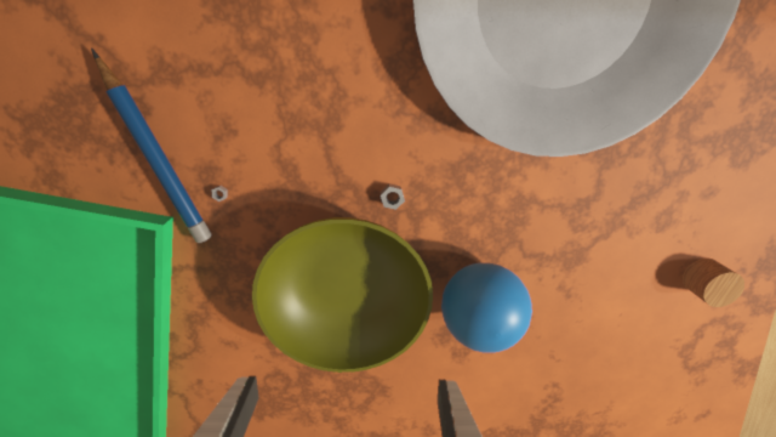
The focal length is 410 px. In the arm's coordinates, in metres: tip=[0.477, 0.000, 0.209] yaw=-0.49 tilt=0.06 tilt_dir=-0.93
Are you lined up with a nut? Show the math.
Nut: pixel (393, 203)
Going straight down, the gripper lands at: (360, 175)
Gap right in the picture: about 0.025 m
Gap up in the picture: about -0.019 m
Picture right, in the arm's axes = (cos(yaw), sin(yaw)) = (cos(-0.49), sin(-0.49)) = (0.882, -0.471)
Picture up, in the arm's axes = (-sin(yaw), cos(yaw)) = (0.471, 0.882)
Move = gap right * picture right + gap up * picture up = 0.025 * (0.882, -0.471) + (-0.019) * (0.471, 0.882) = (0.013, -0.029) m
New position = tip + move = (0.477, 0.000) + (0.013, -0.029) = (0.490, -0.029) m
Distance to move = sqrt(0.013^2 + (-0.029)^2) = 0.032 m
Lined up (within 0.02 m)? 0.032 >= 0.02, so no
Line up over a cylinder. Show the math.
Cylinder: pixel (713, 282)
Going straight down, the gripper lands at: (360, 175)
Gap right in the picture: about 0.279 m
Gap up in the picture: about -0.079 m
Picture right, in the arm's axes = (cos(yaw), sin(yaw)) = (cos(-0.49), sin(-0.49)) = (0.882, -0.471)
Picture up, in the arm's axes = (-sin(yaw), cos(yaw)) = (0.471, 0.882)
Move = gap right * picture right + gap up * picture up = 0.279 * (0.882, -0.471) + (-0.079) * (0.471, 0.882) = (0.209, -0.201) m
New position = tip + move = (0.477, 0.000) + (0.209, -0.201) = (0.686, -0.201) m
Distance to move = sqrt(0.209^2 + (-0.201)^2) = 0.290 m
Lined up to begin with (within 0.02 m)? 0.290 >= 0.02, so no
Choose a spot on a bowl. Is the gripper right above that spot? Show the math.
Bowl: pixel (342, 295)
Going straight down, the gripper lands at: (360, 175)
Gap right in the picture: about -0.015 m
Gap up in the picture: about -0.101 m
Picture right, in the arm's axes = (cos(yaw), sin(yaw)) = (cos(-0.49), sin(-0.49)) = (0.882, -0.471)
Picture up, in the arm's axes = (-sin(yaw), cos(yaw)) = (0.471, 0.882)
Move = gap right * picture right + gap up * picture up = -0.015 * (0.882, -0.471) + (-0.101) * (0.471, 0.882) = (-0.061, -0.082) m
New position = tip + move = (0.477, 0.000) + (-0.061, -0.082) = (0.416, -0.082) m
Distance to move = sqrt((-0.061)^2 + (-0.082)^2) = 0.102 m
Lined up (within 0.02 m)? 0.102 >= 0.02, so no
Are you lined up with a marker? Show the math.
Marker: pixel (152, 151)
Going straight down, the gripper lands at: (360, 175)
Gap right in the picture: about -0.140 m
Gap up in the picture: about 0.020 m
Picture right, in the arm's axes = (cos(yaw), sin(yaw)) = (cos(-0.49), sin(-0.49)) = (0.882, -0.471)
Picture up, in the arm's axes = (-sin(yaw), cos(yaw)) = (0.471, 0.882)
Move = gap right * picture right + gap up * picture up = -0.140 * (0.882, -0.471) + 0.020 * (0.471, 0.882) = (-0.114, 0.084) m
New position = tip + move = (0.477, 0.000) + (-0.114, 0.084) = (0.363, 0.084) m
Distance to move = sqrt((-0.114)^2 + 0.084^2) = 0.142 m
Lined up (within 0.02 m)? 0.142 >= 0.02, so no
